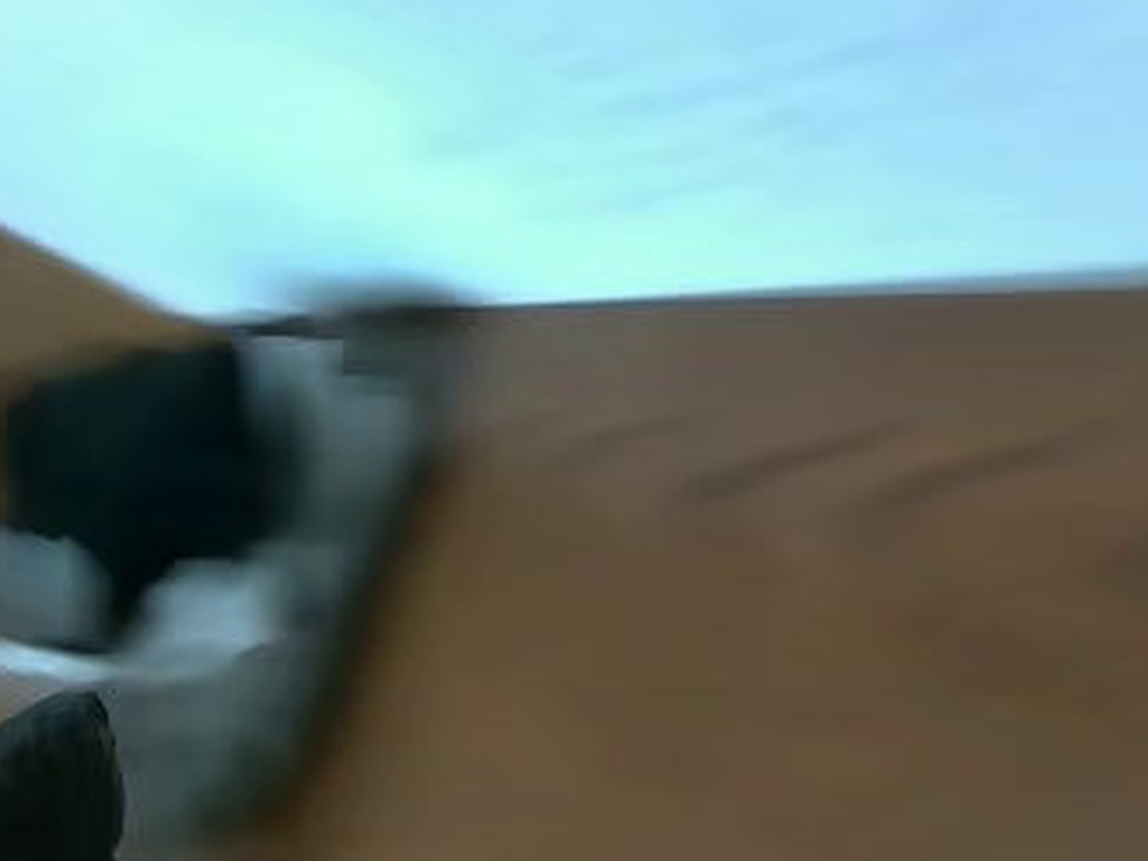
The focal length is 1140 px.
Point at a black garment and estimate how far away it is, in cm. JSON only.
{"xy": [138, 467], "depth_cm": 59.9}
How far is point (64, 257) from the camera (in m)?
0.926
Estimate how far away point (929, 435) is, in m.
0.445
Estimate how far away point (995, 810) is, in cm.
36.5
